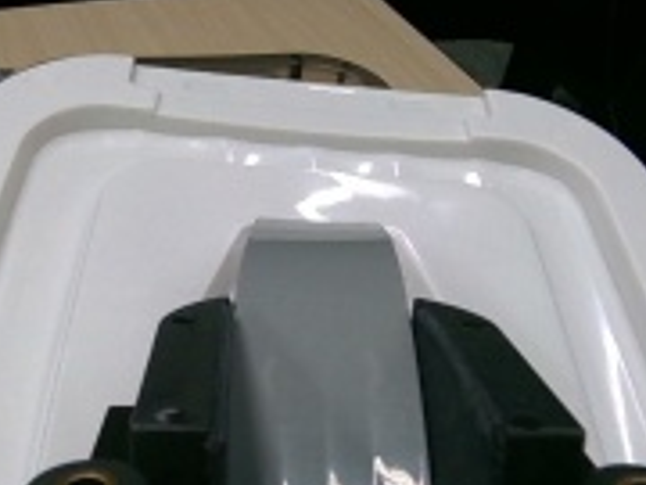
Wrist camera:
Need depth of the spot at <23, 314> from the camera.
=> 0.154 m
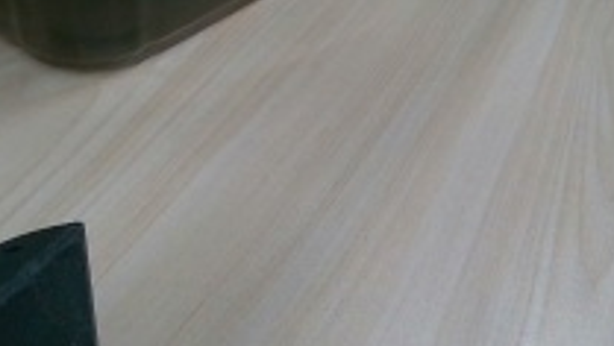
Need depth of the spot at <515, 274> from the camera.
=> 0.185 m
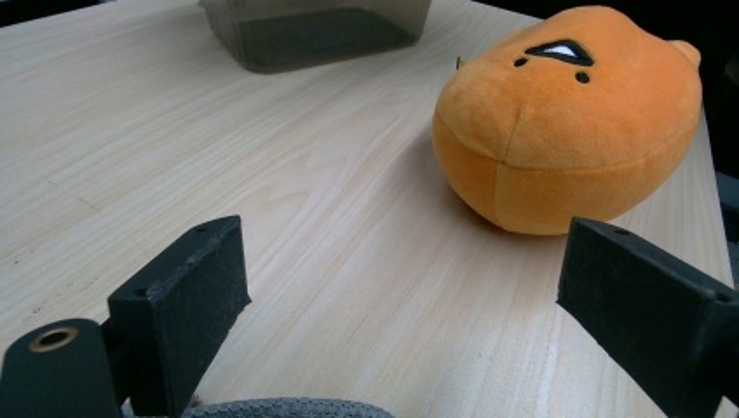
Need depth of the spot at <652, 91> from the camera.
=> 0.157 m
